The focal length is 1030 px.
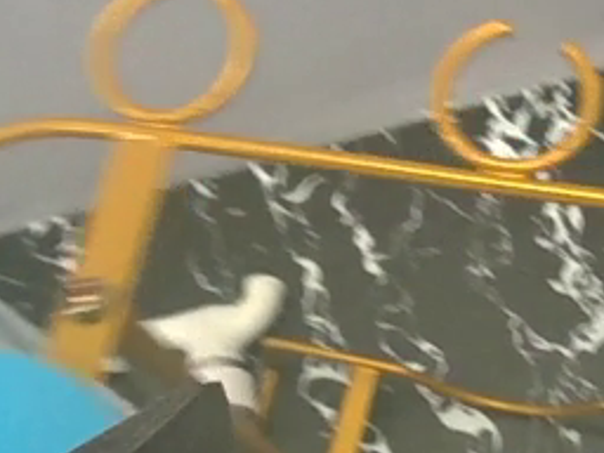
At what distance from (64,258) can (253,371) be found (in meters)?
0.129

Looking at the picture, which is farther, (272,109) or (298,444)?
(272,109)

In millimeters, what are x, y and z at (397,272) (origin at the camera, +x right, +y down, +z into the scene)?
(53, 25, 554)

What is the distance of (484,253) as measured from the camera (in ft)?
1.799

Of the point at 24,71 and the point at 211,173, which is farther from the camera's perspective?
the point at 211,173

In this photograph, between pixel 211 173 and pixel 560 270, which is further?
pixel 211 173

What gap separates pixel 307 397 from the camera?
0.537 metres

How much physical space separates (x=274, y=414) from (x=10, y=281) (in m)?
0.169

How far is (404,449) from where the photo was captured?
516 mm

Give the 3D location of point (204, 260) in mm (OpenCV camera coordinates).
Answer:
(-51, 19, 579)

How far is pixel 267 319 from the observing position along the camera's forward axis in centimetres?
54.2

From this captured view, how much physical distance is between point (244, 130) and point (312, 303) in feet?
0.338

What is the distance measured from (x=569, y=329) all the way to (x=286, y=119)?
0.194m

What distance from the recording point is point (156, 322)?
55.0 cm

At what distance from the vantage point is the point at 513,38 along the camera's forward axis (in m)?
0.556

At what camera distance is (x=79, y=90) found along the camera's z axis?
0.521 m

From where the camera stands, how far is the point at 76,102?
531 mm

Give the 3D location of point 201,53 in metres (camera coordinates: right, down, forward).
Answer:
(-0.046, -0.083, 0.516)

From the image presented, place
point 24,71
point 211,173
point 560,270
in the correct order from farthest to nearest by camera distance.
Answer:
point 211,173 > point 560,270 > point 24,71

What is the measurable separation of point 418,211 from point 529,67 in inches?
4.14

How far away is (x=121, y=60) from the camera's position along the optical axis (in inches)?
19.92

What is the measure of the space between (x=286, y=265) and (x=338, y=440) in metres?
0.122

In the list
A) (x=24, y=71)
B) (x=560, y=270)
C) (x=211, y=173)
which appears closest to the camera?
(x=24, y=71)
